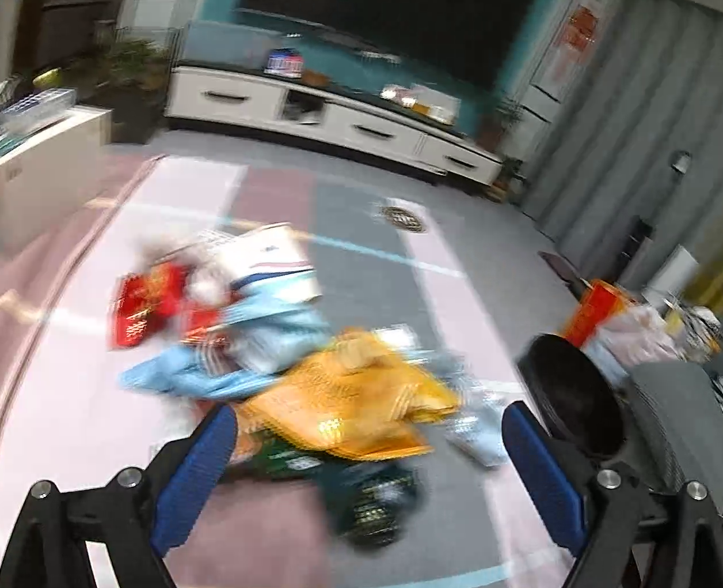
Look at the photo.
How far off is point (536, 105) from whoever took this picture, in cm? about 213.9 cm
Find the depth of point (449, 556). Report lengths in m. about 0.219 m
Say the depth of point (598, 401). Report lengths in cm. about 47.7 cm
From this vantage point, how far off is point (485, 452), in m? about 0.284 m
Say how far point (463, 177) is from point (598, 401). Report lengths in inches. about 80.3 in
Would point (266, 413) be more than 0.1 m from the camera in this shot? yes
